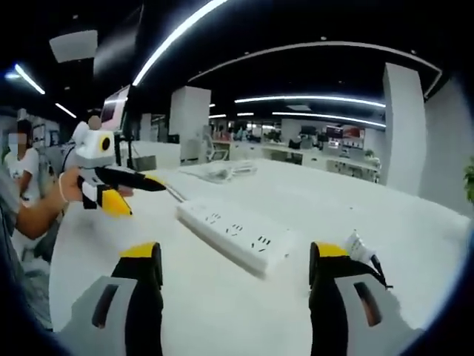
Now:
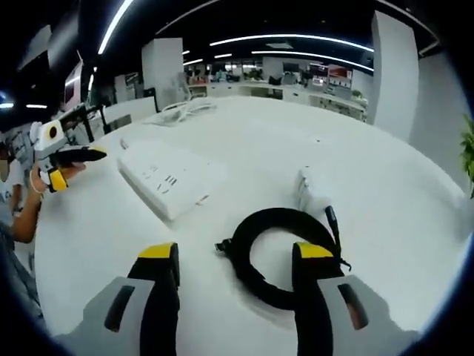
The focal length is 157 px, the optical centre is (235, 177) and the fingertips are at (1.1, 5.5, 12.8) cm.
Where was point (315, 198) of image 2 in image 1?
[368, 251]
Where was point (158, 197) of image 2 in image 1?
[254, 254]
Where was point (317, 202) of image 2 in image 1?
[368, 253]
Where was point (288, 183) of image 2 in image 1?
[340, 243]
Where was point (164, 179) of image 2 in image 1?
[257, 239]
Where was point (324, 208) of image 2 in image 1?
[371, 257]
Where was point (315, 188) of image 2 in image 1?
[366, 244]
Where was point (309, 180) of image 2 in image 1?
[362, 239]
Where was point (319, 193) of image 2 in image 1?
[370, 248]
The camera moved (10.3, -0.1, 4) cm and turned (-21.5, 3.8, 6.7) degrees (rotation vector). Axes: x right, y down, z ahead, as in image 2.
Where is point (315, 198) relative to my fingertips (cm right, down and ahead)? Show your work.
Match in image 1: (368, 251)
Lens distortion: too large to triangulate
Estimated depth ≈ 13.5 cm
Right of the camera ≈ 7.6 cm
Down from the camera ≈ 2.0 cm
Offset = (right, down, depth) - fingertips = (7.6, 2.0, 13.5) - (1.1, 5.5, 12.8) = (6.5, -3.5, 0.7) cm
Would closing now pinch that exact spot? no
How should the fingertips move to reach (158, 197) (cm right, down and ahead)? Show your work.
Match in image 1: (254, 254)
Lens distortion: too large to triangulate
Estimated depth ≈ 15.8 cm
Right of the camera ≈ -8.6 cm
Down from the camera ≈ 2.3 cm
Offset = (right, down, depth) - fingertips = (-8.6, 2.3, 15.8) - (1.1, 5.5, 12.8) = (-9.7, -3.2, 3.0) cm
Would closing now pinch that exact spot? no
